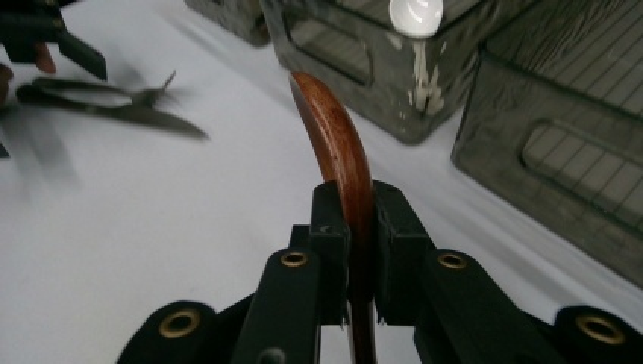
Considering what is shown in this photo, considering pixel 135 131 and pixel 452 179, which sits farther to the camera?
pixel 135 131

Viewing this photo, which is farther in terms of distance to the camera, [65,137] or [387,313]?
[65,137]

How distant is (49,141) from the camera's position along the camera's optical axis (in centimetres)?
27.8

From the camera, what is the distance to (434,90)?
18.1 cm

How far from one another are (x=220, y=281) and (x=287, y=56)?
0.578 ft

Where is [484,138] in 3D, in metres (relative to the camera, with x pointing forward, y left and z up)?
(0.163, -0.081, 0.022)

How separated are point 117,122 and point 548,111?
30.2cm

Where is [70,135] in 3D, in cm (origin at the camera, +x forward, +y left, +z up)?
(27.8, 21.3, 4.0)

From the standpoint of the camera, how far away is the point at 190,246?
0.197 meters

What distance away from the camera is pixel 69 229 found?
221 mm

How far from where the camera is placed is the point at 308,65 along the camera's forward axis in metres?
0.243

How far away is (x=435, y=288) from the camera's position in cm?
6.2

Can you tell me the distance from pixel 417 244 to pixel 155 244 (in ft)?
0.595

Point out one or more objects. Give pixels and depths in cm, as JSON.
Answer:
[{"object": "brown wooden spoon", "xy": [338, 144], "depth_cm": 8.7}]

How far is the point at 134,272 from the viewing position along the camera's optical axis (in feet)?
0.636

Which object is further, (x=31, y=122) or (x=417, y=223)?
(x=31, y=122)

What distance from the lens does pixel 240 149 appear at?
23.5 cm

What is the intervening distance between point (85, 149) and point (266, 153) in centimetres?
15.7
